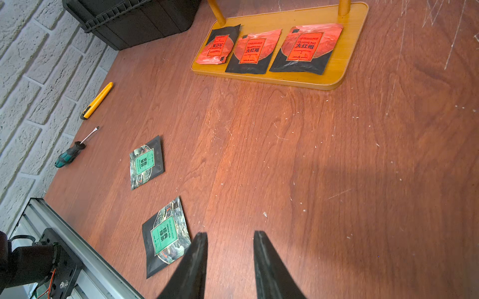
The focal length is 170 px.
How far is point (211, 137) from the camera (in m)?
0.29
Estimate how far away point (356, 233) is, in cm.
17.1
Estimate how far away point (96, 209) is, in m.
0.37
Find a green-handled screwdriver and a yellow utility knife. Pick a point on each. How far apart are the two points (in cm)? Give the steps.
Green-handled screwdriver: at (67, 157), depth: about 49.0 cm
Yellow utility knife: at (87, 113), depth: about 55.0 cm
Difference across the image: about 13.0 cm
Depth difference = 55.0 - 49.0 = 6.0 cm
Total distance = sqrt(difference across the image^2 + depth difference^2) = sqrt(13.0^2 + 6.0^2) = 14.3 cm
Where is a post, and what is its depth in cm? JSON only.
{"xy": [220, 17], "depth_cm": 36.1}
